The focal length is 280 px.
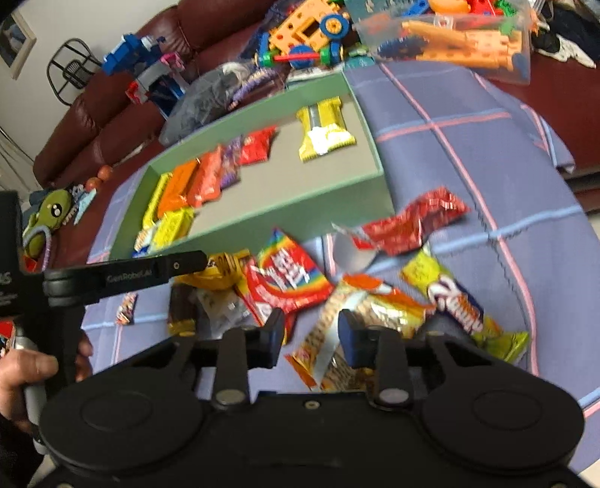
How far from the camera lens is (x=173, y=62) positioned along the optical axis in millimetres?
614

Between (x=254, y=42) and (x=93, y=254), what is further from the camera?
(x=254, y=42)

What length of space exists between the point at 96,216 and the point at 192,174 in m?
0.757

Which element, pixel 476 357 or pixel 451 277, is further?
pixel 451 277

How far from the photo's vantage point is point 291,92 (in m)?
0.368

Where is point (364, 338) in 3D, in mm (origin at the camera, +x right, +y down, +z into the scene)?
(19, 32, 92)

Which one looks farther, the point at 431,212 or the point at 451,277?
the point at 431,212

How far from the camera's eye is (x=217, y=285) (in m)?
0.252

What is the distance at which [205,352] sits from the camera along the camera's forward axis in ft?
0.261

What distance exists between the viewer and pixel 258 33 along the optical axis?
633 mm

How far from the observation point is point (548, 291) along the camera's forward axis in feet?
0.515

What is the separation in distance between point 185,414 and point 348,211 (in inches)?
8.44

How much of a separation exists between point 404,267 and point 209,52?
1.046 metres

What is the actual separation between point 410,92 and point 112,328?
1.903ft

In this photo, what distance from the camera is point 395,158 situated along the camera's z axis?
289 mm

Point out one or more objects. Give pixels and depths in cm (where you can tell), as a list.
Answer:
- orange-and-silver packet [359,315]
- red crinkled wrapper [412,222]: 21.8 cm
- dark red leather sofa [124,109]: 98.9 cm
- rainbow bag [281,273]: 23.7 cm

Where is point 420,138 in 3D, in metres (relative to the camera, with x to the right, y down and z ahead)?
(0.129, -0.128, 0.293)

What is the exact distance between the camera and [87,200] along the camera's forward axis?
1.004m
